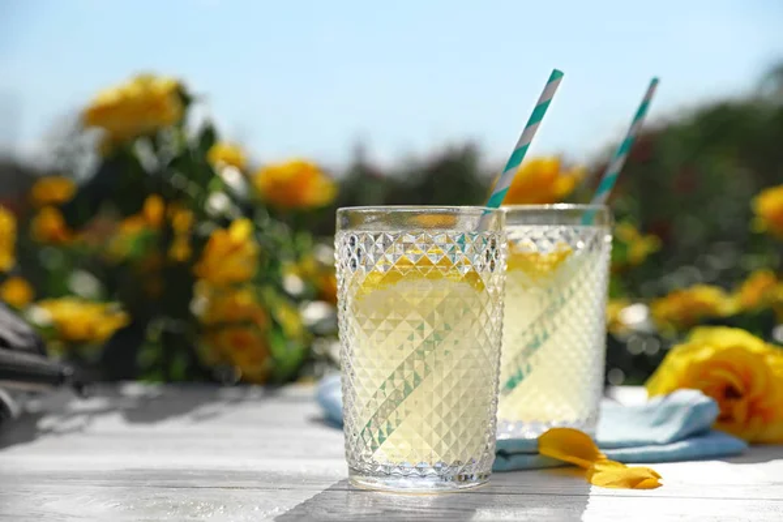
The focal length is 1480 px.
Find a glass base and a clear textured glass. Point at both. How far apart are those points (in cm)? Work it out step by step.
Glass base: at (418, 483), depth ~ 67.7 cm
Clear textured glass: at (419, 345), depth ~ 67.4 cm
Offset across the image ~ 6.4 cm
Depth offset = 67.7 - 67.4 = 0.3 cm
Straight-line distance = sqrt(offset across the image**2 + depth offset**2) = sqrt(6.4**2 + 0.3**2) = 6.4 cm
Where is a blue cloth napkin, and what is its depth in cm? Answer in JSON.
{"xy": [615, 429], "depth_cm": 81.7}
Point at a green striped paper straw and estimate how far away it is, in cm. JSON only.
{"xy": [620, 154], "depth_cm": 81.2}
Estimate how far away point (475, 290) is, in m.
0.68
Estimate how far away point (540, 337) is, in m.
0.79
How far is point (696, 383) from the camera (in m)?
0.86
